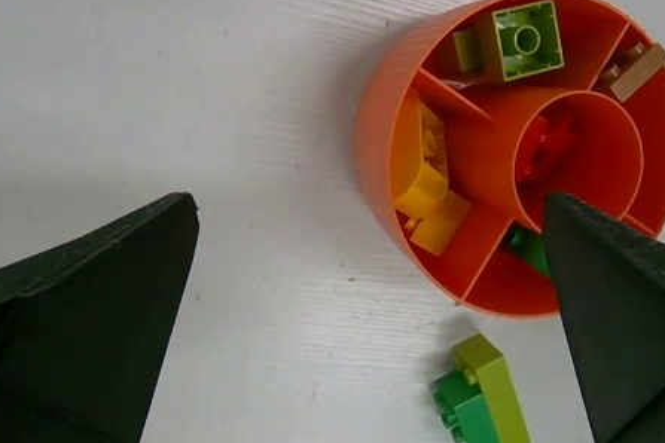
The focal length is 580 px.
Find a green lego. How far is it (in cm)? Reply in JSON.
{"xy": [464, 412], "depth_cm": 33.4}
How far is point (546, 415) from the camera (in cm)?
38.9
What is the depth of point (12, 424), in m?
0.08
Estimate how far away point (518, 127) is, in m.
0.23
